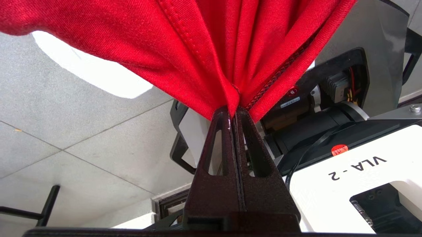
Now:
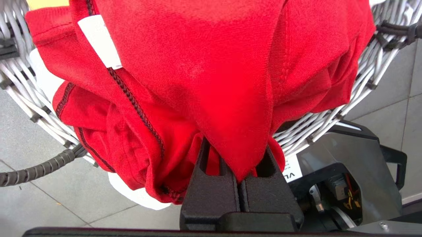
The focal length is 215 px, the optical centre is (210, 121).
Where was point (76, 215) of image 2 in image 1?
[45, 141]
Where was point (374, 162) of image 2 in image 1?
[395, 48]
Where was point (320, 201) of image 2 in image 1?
[320, 103]
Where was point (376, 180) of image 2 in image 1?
[389, 72]
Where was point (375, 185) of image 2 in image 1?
[385, 79]
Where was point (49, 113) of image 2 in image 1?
out of view
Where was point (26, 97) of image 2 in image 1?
out of view
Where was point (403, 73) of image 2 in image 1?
out of view
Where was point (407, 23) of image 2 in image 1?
out of view
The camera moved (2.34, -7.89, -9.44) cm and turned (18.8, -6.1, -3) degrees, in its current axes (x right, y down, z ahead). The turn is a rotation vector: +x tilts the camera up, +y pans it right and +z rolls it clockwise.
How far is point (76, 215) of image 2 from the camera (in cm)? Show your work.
In image 1: (45, 141)
Lens distortion: small
With the camera's turn undone = (45, 141) rotated by (-18.8, 6.1, 3) degrees = (65, 204)
Disparity in x = 65 - 76 = -11 px
Pixels from centre = 65 - 210 = -145 px
Depth = (focal length × move right - pixels from centre × move ahead) / disparity = (215 × 2.34 - (-145) × (-9.44)) / (-11) = (503.1 - 1368.8) / (-11) = -865.7 / (-11) = 78.7 cm
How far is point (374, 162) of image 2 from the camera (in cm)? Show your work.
In image 1: (395, 48)
Lens distortion: small
With the camera's turn undone = (395, 48) rotated by (-18.8, 6.1, 3) degrees = (430, 128)
Disparity in x = 430 - 374 = 56 px
Pixels from centre = 430 - 210 = 220 px
Depth = (focal length × move right - pixels from centre × move ahead) / disparity = (215 × 2.34 - 220 × (-9.44)) / 56 = (503.1 - (-2076.8)) / 56 = 2579.9 / 56 = 46.1 cm
